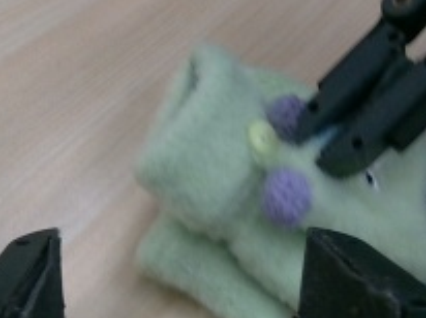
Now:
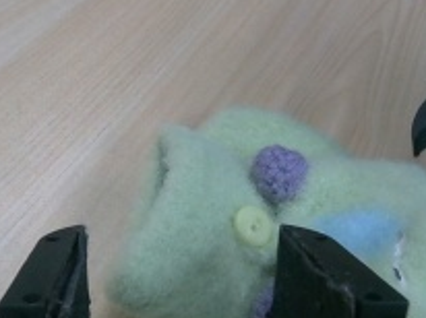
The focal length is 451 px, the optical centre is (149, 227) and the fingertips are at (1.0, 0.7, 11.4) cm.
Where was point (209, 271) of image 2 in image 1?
[223, 167]
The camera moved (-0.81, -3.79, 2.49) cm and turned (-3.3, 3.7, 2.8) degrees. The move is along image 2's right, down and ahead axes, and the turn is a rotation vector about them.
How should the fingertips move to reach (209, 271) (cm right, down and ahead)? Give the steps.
Match in image 1: (223, 167)
Lens distortion: small
Corrected for the turn = (223, 167) rotated by (3.3, -3.7, -2.8) degrees = (190, 138)
Parallax in y = 138 - 271 = -133 px
Pixels from centre = 138 - 227 = -89 px
Depth = (focal length * move down - pixels from centre * move ahead) / parallax = (451 * (-3.79) - (-89) * 2.49) / (-133) = (-1709.29 - (-221.61)) / (-133) = -1487.68 / (-133) = 11.2 cm
Right of the camera = (x - centre x) * depth / focal length = (209 - 149) * 11.2 / 451 = 1.5 cm
Down from the camera = (y - centre y) * depth / focal length = (271 - 227) * 11.2 / 451 = 1.1 cm
From the fingertips = (right, down, depth) - fingertips = (1.5, 1.1, 11.2) - (1.0, 0.7, 11.4) = (0.5, 0.4, -0.2) cm
Between the fingers? yes
